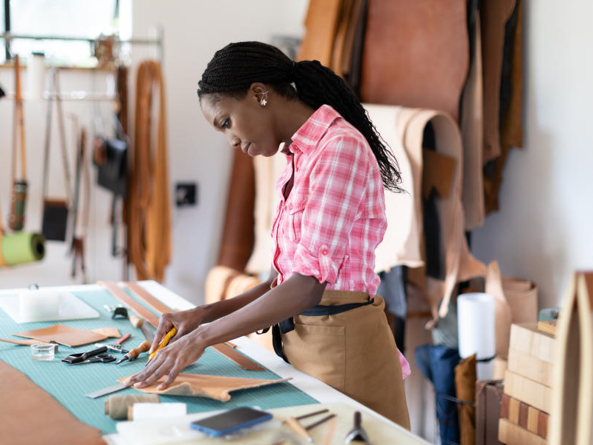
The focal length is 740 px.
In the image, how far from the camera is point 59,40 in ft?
12.8

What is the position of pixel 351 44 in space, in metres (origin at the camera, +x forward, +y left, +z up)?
(3.28, -0.24, 0.79)

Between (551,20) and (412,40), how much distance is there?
551mm

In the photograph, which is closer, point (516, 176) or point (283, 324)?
point (283, 324)

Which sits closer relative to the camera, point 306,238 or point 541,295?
point 306,238

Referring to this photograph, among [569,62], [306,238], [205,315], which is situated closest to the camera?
[306,238]

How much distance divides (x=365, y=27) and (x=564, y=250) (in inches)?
50.6

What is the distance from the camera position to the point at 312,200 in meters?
1.47

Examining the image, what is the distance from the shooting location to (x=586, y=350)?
0.95 meters

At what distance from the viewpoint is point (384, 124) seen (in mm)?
2872

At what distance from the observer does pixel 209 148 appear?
13.8 ft

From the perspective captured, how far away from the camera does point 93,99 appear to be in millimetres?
3874

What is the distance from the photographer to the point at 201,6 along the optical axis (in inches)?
160

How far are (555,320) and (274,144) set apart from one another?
3.66 feet

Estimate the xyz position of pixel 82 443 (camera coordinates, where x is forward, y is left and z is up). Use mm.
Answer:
(1178, 342, -354)

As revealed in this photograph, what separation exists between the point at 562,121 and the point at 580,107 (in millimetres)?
93

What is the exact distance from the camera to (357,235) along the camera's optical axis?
1.56 metres

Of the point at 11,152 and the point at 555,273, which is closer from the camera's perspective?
the point at 555,273

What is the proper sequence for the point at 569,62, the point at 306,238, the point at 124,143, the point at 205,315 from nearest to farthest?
1. the point at 306,238
2. the point at 205,315
3. the point at 569,62
4. the point at 124,143

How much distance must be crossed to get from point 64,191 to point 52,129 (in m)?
0.33

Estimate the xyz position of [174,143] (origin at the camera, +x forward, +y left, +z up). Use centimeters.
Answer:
(412, 68, 44)

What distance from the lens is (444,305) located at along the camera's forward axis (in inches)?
114

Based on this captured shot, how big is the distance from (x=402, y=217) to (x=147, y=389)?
158 cm
